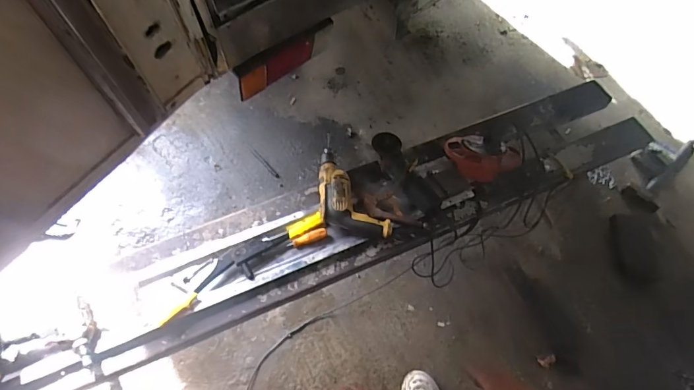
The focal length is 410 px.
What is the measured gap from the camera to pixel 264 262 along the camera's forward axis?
3.317 feet

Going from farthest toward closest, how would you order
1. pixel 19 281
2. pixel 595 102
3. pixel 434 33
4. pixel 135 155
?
pixel 434 33, pixel 135 155, pixel 19 281, pixel 595 102

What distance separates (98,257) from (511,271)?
4.982 feet

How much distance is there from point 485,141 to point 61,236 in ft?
4.94

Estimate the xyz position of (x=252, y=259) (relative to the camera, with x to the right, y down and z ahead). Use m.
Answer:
(-0.232, 0.158, 1.004)

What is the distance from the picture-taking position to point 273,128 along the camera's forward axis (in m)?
1.79

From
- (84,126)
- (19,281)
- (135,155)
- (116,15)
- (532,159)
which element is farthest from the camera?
(135,155)

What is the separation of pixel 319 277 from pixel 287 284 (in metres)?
0.08

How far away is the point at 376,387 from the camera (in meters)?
1.33

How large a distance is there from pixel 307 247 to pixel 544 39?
1697 mm

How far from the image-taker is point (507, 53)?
78.06 inches

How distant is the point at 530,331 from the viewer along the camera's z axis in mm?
1418

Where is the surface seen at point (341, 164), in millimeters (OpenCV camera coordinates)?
(-24, -129, 1728)

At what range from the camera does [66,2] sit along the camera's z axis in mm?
457

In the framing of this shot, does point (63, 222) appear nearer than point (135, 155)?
Yes

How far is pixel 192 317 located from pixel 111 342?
17.9 centimetres

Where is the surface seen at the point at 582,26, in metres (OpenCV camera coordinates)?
(1.207, -0.862, 2.094)

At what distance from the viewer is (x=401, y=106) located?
1866mm

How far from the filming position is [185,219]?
1.60 meters

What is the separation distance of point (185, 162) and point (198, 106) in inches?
11.30

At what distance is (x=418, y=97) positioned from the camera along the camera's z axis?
1877 millimetres

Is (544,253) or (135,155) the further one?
(135,155)
